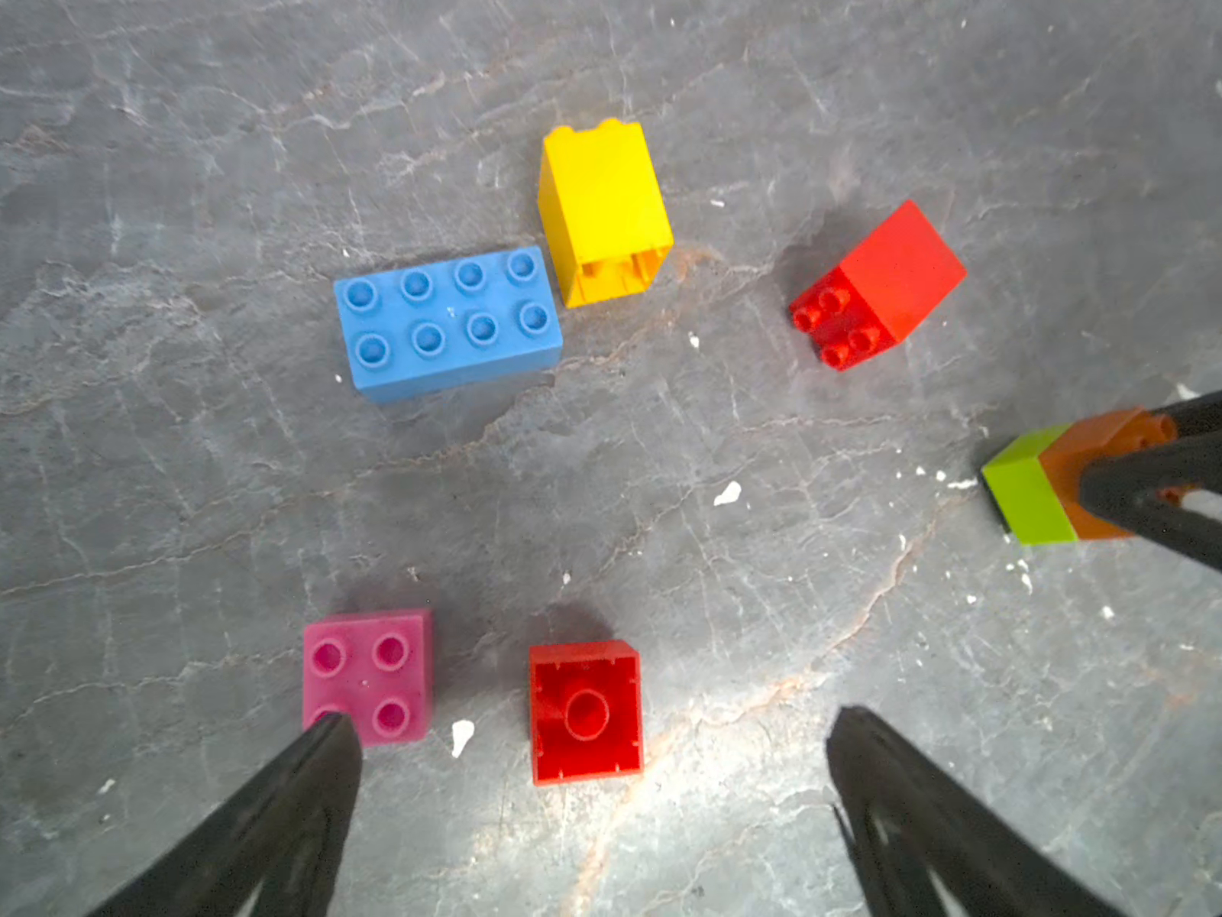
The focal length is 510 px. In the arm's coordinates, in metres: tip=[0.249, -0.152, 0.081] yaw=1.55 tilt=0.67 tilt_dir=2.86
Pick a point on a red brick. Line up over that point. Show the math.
Red brick: at (584, 711)
Going straight down, the gripper lands at: (553, 682)
Error right in the image ≈ 0.009 m
Error up in the image ≈ -0.008 m
Image right, in the arm's axes = (cos(yaw), sin(yaw)) = (cos(1.55), sin(1.55)) = (0.021, 1.000)
Image up, in the arm's axes = (-sin(yaw), cos(yaw)) = (-1.000, 0.021)
Move = error right × image right + error up × image up = 0.009 × (0.021, 1.000) + (-0.008) × (-1.000, 0.021) = (0.008, 0.009) m
Goal = tip + move = (0.249, -0.152) + (0.008, 0.009) = (0.257, -0.143) m
Length of the move = √(0.008² + 0.009²) = 0.012 m
Already lined up (within 0.02 m)? 0.012 < 0.02, so yes
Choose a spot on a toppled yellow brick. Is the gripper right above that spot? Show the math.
Toppled yellow brick: at (606, 211)
Going straight down, the gripper lands at: (553, 682)
Error right in the image ≈ 0.013 m
Error up in the image ≈ 0.131 m
Image right, in the arm's axes = (cos(yaw), sin(yaw)) = (cos(1.55), sin(1.55)) = (0.021, 1.000)
Image up, in the arm's axes = (-sin(yaw), cos(yaw)) = (-1.000, 0.021)
Move = error right × image right + error up × image up = 0.013 × (0.021, 1.000) + 0.131 × (-1.000, 0.021) = (-0.131, 0.016) m
Goal = tip + move = (0.249, -0.152) + (-0.131, 0.016) = (0.118, -0.136) m
Length of the move = √((-0.131)² + 0.016²) = 0.132 m
Lined up (within 0.02 m)? 0.132 ≥ 0.02, so no
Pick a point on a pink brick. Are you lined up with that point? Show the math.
Pink brick: at (368, 675)
Going straight down, the gripper lands at: (553, 682)
Error right in the image ≈ -0.051 m
Error up in the image ≈ 0.005 m
Image right, in the arm's axes = (cos(yaw), sin(yaw)) = (cos(1.55), sin(1.55)) = (0.021, 1.000)
Image up, in the arm's axes = (-sin(yaw), cos(yaw)) = (-1.000, 0.021)
Move = error right × image right + error up × image up = -0.051 × (0.021, 1.000) + 0.005 × (-1.000, 0.021) = (-0.006, -0.051) m
Goal = tip + move = (0.249, -0.152) + (-0.006, -0.051) = (0.243, -0.203) m
Length of the move = √((-0.006)² + (-0.051)²) = 0.051 m
Lined up (within 0.02 m)? 0.051 ≥ 0.02, so no
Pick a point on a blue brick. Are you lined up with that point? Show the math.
Blue brick: at (450, 322)
Going straight down, the gripper lands at: (553, 682)
Error right in the image ≈ -0.033 m
Error up in the image ≈ 0.101 m
Image right, in the arm's axes = (cos(yaw), sin(yaw)) = (cos(1.55), sin(1.55)) = (0.021, 1.000)
Image up, in the arm's axes = (-sin(yaw), cos(yaw)) = (-1.000, 0.021)
Move = error right × image right + error up × image up = -0.033 × (0.021, 1.000) + 0.101 × (-1.000, 0.021) = (-0.102, -0.031) m
Goal = tip + move = (0.249, -0.152) + (-0.102, -0.031) = (0.147, -0.183) m
Length of the move = √((-0.102)² + (-0.031)²) = 0.107 m
Lined up (within 0.02 m)? 0.107 ≥ 0.02, so no
